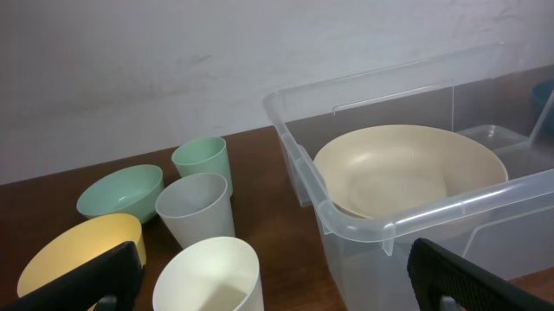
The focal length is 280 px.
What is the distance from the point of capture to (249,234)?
0.353 m

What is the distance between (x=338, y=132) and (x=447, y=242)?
0.835 feet

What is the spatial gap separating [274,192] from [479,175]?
25.4 cm

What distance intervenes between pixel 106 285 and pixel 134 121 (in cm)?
57.7

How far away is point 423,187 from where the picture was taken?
35.0 cm

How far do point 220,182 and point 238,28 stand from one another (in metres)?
0.352

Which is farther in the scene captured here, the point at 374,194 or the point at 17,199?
the point at 17,199

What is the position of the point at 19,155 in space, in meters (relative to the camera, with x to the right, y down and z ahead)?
(-0.537, -0.001, 0.576)

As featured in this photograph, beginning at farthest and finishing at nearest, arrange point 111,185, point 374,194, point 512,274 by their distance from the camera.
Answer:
point 111,185, point 374,194, point 512,274

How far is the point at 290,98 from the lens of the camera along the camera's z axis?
38.4 centimetres

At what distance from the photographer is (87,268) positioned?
7.2cm

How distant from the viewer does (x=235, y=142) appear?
59.6 cm

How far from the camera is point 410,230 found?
0.519 feet

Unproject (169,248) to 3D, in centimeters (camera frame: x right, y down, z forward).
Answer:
(-13.8, 11.7, 35.4)

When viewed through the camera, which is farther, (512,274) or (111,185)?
(111,185)

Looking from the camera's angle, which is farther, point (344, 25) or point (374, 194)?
point (344, 25)

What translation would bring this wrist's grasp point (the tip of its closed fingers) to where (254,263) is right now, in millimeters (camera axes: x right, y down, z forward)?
(-18, 52, 128)

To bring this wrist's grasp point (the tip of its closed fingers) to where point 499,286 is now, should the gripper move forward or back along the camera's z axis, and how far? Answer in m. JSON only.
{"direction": "back", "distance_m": 0.033}

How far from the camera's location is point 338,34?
0.573 metres

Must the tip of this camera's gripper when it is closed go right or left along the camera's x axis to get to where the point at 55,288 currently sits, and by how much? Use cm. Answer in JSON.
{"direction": "left", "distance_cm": 4.9}

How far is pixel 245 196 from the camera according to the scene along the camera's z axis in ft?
1.386

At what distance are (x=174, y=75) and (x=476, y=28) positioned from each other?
2.160 ft

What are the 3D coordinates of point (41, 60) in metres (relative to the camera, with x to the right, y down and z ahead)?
(-0.435, -0.177, 0.510)

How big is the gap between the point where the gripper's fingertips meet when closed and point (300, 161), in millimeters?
133

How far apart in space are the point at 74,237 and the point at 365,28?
60.8cm

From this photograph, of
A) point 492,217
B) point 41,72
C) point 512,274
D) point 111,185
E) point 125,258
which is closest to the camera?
point 125,258

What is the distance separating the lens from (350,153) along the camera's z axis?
1.307 feet
